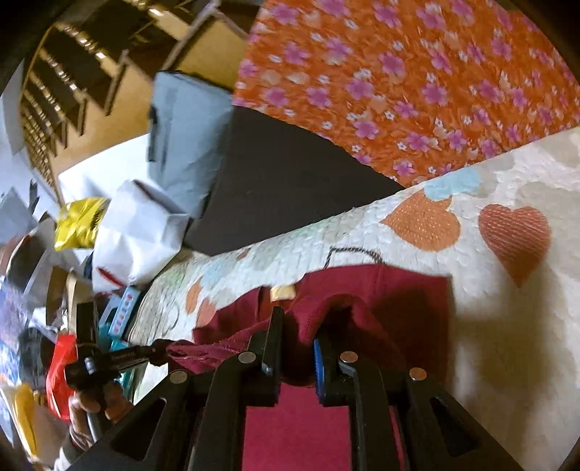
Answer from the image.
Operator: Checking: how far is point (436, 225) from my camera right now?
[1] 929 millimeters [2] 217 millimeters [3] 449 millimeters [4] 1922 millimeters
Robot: 2
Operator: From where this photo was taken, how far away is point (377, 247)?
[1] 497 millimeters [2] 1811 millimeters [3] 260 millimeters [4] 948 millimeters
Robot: 3
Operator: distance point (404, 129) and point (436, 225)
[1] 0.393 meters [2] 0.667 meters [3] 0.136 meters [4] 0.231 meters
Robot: 3
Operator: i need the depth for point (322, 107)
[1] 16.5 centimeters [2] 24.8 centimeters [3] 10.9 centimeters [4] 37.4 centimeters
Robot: 2
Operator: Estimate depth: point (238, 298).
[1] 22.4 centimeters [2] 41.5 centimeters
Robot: 2
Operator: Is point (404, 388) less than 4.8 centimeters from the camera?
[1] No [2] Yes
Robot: 1
